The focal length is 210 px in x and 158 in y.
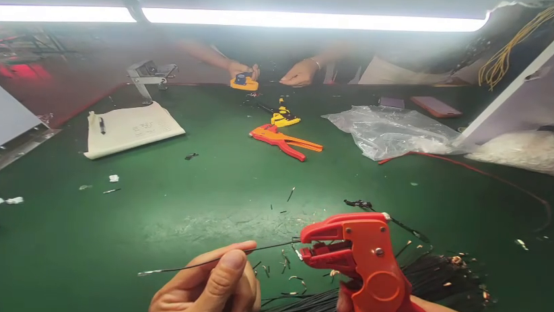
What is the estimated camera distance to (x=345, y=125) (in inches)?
19.81

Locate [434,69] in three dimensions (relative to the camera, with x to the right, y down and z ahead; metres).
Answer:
(0.650, -0.476, 0.819)

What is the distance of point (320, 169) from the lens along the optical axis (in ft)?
1.38

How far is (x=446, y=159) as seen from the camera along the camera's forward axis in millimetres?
432

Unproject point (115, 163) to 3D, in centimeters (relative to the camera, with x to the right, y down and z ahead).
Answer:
(-32.6, 2.1, 45.5)

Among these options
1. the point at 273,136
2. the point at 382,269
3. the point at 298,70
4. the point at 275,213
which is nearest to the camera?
the point at 382,269

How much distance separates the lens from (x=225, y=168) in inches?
17.03

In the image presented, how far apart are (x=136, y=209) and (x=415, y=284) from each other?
41.6 centimetres

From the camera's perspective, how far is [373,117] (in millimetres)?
491

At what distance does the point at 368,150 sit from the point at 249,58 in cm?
55.4

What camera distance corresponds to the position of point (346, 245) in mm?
159

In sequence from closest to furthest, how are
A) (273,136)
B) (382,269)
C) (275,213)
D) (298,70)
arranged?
(382,269)
(275,213)
(273,136)
(298,70)

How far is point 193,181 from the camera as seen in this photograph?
0.41 meters

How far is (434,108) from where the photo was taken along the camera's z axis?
625 mm

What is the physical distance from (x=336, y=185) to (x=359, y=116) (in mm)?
250

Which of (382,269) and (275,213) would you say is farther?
(275,213)

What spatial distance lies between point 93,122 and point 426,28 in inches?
28.13

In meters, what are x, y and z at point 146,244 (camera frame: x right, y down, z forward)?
(-0.178, 0.162, 0.312)

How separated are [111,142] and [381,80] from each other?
1.07 m

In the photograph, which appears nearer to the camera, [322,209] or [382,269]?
[382,269]

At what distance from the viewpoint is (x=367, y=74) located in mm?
999

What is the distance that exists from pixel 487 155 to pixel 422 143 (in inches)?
4.97
